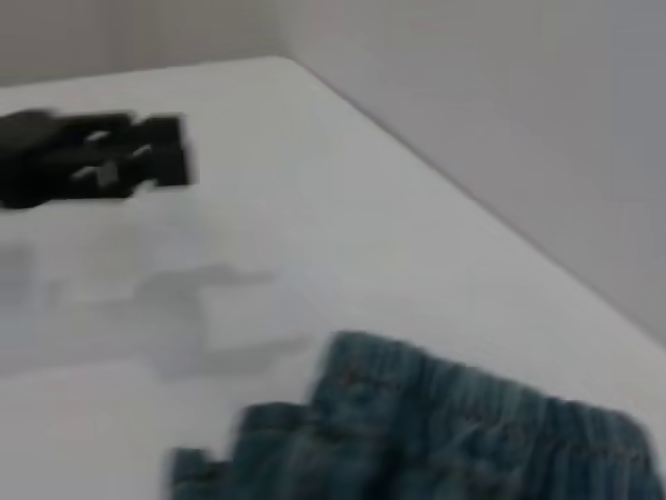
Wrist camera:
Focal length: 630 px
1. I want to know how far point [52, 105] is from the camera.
58.3 cm.
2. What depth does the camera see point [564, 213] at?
43.1 cm.
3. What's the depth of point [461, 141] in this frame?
50.4 cm.
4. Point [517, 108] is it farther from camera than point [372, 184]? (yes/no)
No.
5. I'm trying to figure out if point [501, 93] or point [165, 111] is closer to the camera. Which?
Point [501, 93].
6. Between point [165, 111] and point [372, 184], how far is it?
21.6 cm.
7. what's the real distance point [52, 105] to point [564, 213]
45.6 cm.
